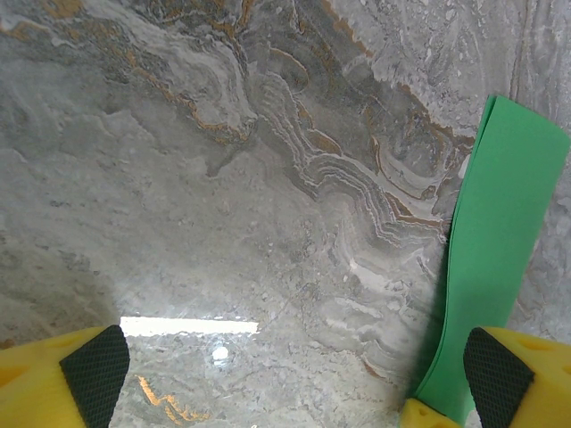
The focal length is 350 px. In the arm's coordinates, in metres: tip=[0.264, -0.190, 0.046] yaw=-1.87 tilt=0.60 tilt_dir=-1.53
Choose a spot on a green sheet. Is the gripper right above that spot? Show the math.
Green sheet: pixel (520, 149)
Where the gripper would land: (240, 295)
Offset right in the image ≈ 0.168 m
Offset up in the image ≈ 0.042 m
Image right, in the arm's axes = (cos(yaw), sin(yaw)) = (cos(-1.87), sin(-1.87)) = (-0.295, -0.956)
Image up, in the arm's axes = (-sin(yaw), cos(yaw)) = (0.956, -0.295)
Move = offset right * image right + offset up * image up = 0.168 * (-0.295, -0.956) + 0.042 * (0.956, -0.295) = (-0.009, -0.173) m
Target = tip + move = (0.264, -0.190) + (-0.009, -0.173) = (0.255, -0.363) m
Distance to move = sqrt((-0.009)^2 + (-0.173)^2) = 0.173 m
Lined up (within 0.02 m)? 0.173 >= 0.02, so no
